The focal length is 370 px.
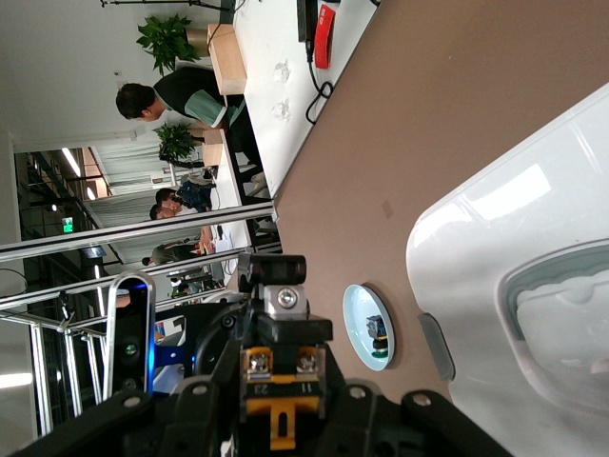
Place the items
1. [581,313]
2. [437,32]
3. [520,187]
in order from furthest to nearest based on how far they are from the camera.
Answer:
[437,32]
[520,187]
[581,313]

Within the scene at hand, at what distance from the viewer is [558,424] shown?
24.3 centimetres

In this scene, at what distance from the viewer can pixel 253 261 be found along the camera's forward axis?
0.464 ft

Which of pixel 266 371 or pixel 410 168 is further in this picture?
pixel 410 168

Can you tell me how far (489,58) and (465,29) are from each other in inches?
2.09

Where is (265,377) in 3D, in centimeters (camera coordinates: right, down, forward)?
(-1.4, 4.9, 12.1)

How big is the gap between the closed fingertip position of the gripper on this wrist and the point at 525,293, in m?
0.182

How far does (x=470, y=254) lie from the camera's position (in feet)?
0.947

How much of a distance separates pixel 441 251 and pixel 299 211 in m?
0.818

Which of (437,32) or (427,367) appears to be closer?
(437,32)

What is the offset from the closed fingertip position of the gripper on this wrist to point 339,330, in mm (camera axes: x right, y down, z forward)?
(98, 212, 828)

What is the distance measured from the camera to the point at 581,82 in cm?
33.4

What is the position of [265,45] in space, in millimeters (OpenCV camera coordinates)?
(-127, -573, 1135)

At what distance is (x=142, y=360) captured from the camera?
0.728ft

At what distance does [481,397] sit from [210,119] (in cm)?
239.7

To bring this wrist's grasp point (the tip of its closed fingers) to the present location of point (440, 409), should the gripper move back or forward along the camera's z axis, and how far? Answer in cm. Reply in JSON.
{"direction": "back", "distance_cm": 5.8}

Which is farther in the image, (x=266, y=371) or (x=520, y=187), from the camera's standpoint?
(x=520, y=187)

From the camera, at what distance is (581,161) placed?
200 millimetres

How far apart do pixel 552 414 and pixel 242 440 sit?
233 millimetres

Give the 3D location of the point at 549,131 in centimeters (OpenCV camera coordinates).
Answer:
(14.3, -5.8, 21.5)

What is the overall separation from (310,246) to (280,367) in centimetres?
96.3

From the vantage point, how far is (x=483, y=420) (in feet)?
0.997

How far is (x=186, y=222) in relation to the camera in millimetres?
1280

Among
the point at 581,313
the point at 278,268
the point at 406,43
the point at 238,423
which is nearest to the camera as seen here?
the point at 238,423

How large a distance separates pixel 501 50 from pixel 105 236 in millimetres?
1172

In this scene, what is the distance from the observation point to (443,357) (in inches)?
13.32

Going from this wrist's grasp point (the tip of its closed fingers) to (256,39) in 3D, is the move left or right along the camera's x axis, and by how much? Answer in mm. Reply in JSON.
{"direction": "left", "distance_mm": 157}
